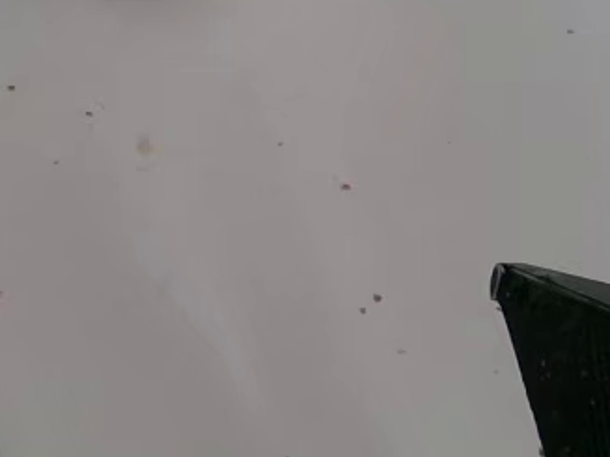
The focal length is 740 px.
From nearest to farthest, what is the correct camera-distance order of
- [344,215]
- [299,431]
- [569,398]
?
[569,398] → [299,431] → [344,215]

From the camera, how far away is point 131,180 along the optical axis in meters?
0.216

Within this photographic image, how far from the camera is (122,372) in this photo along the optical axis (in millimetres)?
192

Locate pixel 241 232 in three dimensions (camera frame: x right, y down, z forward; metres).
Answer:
(-0.019, 0.001, 0.218)

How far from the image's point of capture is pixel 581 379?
86 mm

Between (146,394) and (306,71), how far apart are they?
11.9cm

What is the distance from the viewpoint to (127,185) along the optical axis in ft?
0.704

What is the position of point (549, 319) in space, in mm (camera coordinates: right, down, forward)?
(29, 11, 93)

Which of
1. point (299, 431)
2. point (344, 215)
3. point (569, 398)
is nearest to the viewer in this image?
point (569, 398)

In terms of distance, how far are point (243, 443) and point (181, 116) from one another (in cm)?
10.1

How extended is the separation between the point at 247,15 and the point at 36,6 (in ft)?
0.231

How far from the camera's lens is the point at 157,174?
0.219 m

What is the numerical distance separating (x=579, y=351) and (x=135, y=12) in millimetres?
197

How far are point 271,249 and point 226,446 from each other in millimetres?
59

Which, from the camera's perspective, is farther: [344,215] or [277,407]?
[344,215]

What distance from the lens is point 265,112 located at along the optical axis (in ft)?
0.779

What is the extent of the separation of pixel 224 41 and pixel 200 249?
2.99 inches

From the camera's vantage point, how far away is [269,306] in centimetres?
21.1

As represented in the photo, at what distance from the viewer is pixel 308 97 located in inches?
9.60

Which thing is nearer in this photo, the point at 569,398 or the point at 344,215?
the point at 569,398

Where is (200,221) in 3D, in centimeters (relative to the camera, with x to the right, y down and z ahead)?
(-3.1, -0.2, 21.6)

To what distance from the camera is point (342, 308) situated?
0.708ft
